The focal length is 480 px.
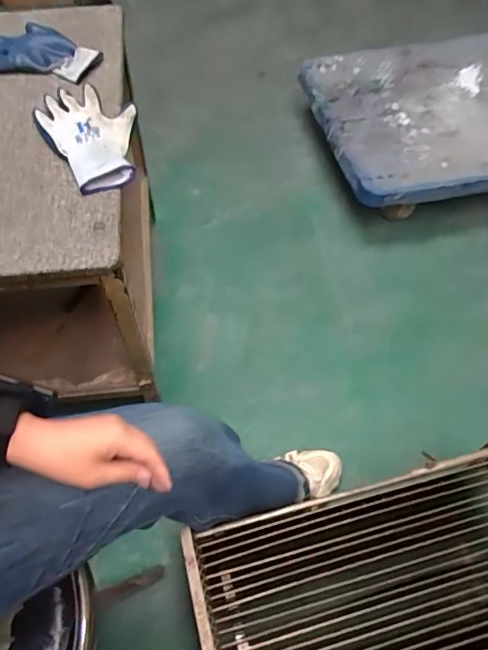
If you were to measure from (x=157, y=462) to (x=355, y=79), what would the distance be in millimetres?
1382

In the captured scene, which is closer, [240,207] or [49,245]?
[49,245]

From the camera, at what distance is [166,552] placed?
89.7 centimetres

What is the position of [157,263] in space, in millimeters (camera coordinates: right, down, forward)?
(-225, -157, 1259)

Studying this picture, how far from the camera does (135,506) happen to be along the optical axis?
50.8 cm

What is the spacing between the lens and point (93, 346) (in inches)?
38.63

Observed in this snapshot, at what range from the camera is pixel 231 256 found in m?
1.255

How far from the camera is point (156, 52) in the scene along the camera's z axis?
182.6cm

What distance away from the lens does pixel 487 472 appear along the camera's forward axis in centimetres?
75.1

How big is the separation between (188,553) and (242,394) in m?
0.422

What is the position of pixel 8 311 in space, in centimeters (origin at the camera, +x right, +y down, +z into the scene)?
(-49.2, -2.9, 99.1)

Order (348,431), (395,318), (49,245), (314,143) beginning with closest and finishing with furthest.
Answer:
(49,245) < (348,431) < (395,318) < (314,143)

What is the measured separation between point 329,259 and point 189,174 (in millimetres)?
521

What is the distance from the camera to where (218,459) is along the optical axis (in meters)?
0.574

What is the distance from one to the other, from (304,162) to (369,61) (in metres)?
0.341

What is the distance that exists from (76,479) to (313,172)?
1202 mm

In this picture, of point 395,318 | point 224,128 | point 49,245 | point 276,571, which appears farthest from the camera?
point 224,128

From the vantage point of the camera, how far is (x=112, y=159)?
0.667 m

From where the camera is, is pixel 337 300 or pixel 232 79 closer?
pixel 337 300

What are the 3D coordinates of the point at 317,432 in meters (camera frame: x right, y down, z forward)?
(0.154, 0.229, 1.022)

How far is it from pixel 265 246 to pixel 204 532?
75.6cm

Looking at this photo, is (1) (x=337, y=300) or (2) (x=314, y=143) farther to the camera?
(2) (x=314, y=143)

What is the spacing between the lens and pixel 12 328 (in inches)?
38.59
